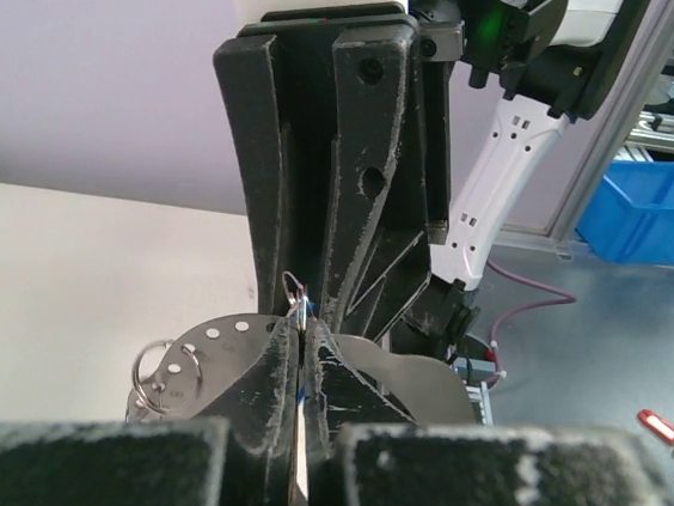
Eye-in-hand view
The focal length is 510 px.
the surface at [60, 111] depth from viewpoint: 0.81 m.
distance from camera to the surface at [620, 214]: 0.80 m.
the surface at [91, 208] z-depth: 0.81 m.
Euclidean distance the surface at [386, 305] to the surface at [620, 214]: 0.73 m.
the surface at [42, 415] depth value: 0.54 m.
